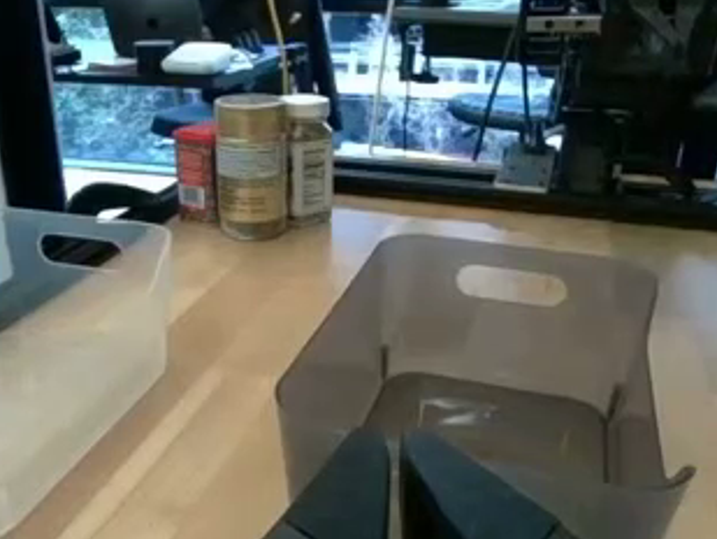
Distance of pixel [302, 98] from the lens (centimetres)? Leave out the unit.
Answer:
63.9
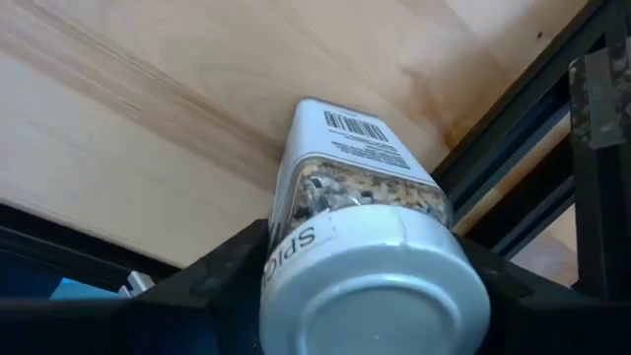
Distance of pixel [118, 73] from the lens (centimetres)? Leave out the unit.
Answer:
12.7
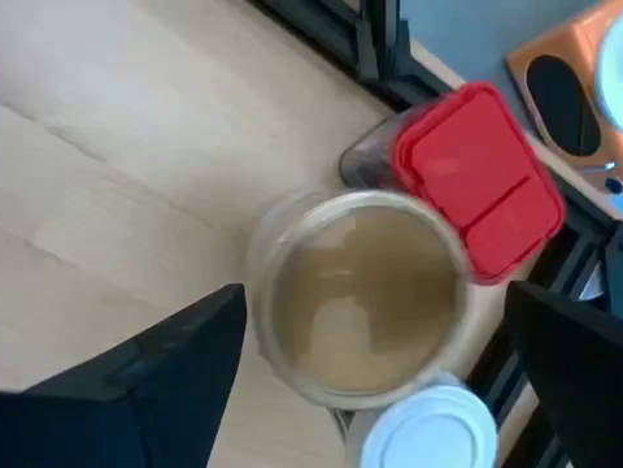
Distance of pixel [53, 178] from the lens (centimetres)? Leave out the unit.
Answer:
19.7
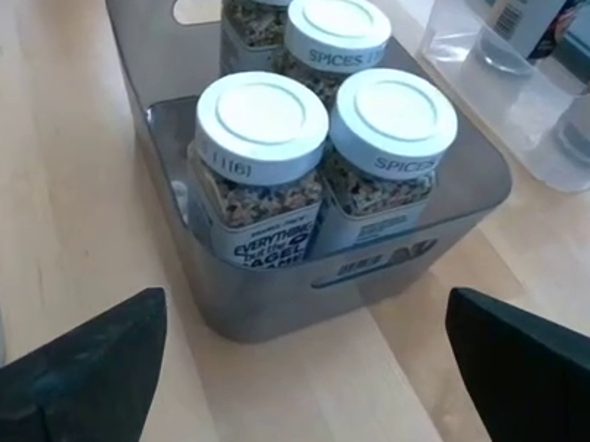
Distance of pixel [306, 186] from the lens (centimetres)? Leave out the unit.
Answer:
17.9
